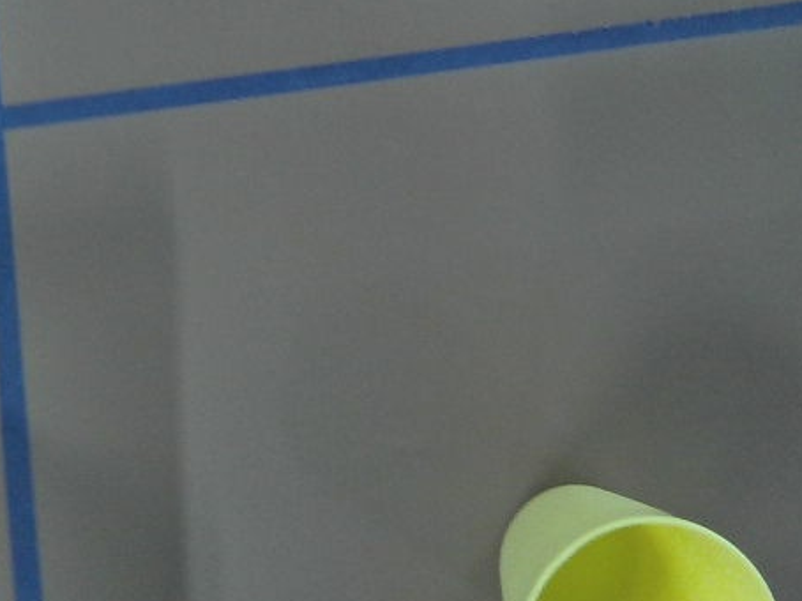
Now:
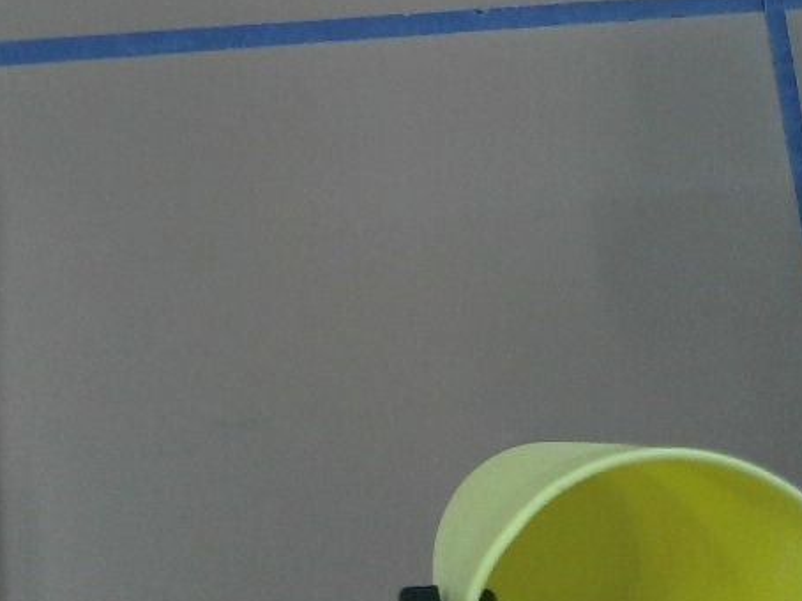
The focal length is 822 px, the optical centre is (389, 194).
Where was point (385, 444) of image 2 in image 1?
[578, 480]
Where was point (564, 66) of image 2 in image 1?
[742, 76]
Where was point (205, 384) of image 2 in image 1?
[390, 421]
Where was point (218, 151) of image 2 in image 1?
[389, 181]
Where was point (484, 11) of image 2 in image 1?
[655, 23]
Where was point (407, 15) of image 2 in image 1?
[574, 31]
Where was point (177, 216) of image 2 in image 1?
[352, 249]
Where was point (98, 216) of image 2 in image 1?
[274, 252]
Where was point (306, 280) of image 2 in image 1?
[486, 310]
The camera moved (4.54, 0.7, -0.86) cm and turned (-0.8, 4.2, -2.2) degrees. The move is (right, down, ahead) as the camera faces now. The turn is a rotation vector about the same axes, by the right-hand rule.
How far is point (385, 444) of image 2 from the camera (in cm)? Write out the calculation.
Match in image 1: (578, 480)
Lens distortion: small
Corrected for the turn = (578, 480) rotated by (0.8, -4.2, 2.2) degrees = (504, 469)
Disparity in x = 504 - 385 = 119 px
Pixels from centre = 504 - 389 = 115 px
Depth = (focal length × move right - pixels from centre × move ahead) / disparity = (822 × 4.54 - 115 × (-0.86)) / 119 = (3731.88 - (-98.9)) / 119 = 3830.78 / 119 = 32.2 cm
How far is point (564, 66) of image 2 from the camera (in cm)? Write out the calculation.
Match in image 1: (742, 76)
Lens distortion: small
Corrected for the turn = (742, 76) rotated by (0.8, -4.2, 2.2) degrees = (678, 80)
Disparity in x = 678 - 564 = 114 px
Pixels from centre = 678 - 389 = 289 px
Depth = (focal length × move right - pixels from centre × move ahead) / disparity = (822 × 4.54 - 289 × (-0.86)) / 114 = (3731.88 - (-248.54)) / 114 = 3980.42 / 114 = 34.9 cm
